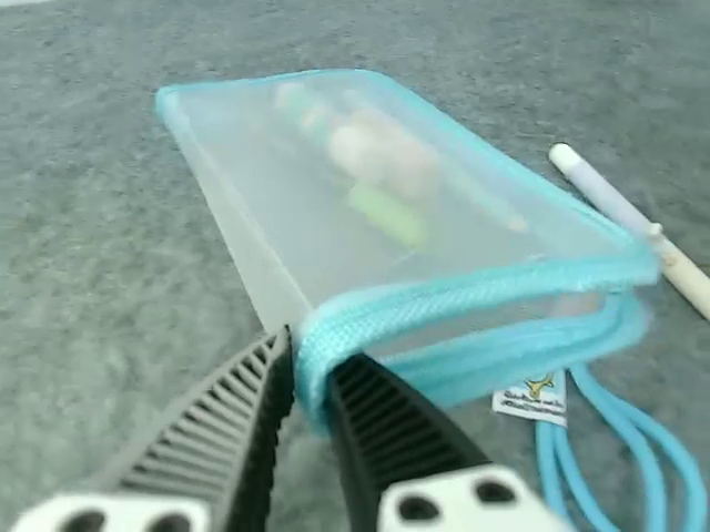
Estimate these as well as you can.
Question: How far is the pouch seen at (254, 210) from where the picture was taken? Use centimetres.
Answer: 20.3 centimetres

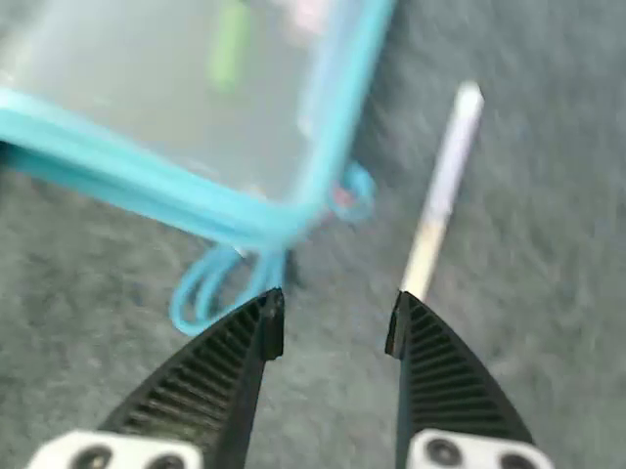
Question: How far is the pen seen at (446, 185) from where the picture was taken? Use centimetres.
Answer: 23.2 centimetres

